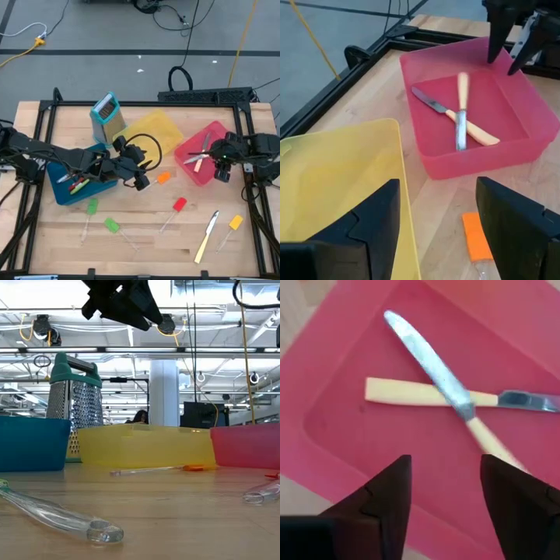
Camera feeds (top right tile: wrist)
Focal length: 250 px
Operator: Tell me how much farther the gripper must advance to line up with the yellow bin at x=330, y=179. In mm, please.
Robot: 256
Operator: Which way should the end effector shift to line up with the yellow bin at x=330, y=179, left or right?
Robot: left
